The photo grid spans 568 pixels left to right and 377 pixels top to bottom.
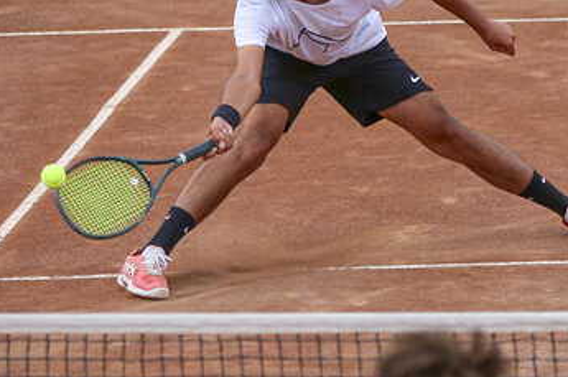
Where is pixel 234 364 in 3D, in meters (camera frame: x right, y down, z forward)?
(-0.20, 0.72, 12.10)

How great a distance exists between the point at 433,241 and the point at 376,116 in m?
0.97

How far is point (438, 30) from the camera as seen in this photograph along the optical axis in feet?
77.9

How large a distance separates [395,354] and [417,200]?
11.7 meters

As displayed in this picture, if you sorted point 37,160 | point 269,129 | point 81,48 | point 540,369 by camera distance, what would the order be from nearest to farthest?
point 540,369, point 269,129, point 37,160, point 81,48

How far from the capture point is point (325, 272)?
573 inches

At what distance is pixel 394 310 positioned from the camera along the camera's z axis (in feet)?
44.0

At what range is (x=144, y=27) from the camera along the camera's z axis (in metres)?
24.6

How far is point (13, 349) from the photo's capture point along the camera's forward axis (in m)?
12.8

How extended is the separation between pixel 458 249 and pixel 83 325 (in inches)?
262

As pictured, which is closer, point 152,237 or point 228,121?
point 228,121

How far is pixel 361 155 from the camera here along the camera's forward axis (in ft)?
60.0

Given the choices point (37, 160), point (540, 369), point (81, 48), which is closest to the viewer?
point (540, 369)

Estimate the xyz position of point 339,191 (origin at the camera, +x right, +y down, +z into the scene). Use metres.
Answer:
(0.32, 0.02, 17.11)

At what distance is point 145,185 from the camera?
13.8 m

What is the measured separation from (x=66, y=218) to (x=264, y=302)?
3.59 feet

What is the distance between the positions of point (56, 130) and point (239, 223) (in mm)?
3576

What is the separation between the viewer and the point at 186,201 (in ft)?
46.8

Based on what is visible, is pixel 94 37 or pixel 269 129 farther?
pixel 94 37

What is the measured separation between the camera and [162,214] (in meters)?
16.4

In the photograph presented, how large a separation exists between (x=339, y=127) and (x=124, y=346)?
713 cm

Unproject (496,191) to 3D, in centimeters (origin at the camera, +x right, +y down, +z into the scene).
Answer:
(121, 2, 1693)

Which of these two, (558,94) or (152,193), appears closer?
(152,193)
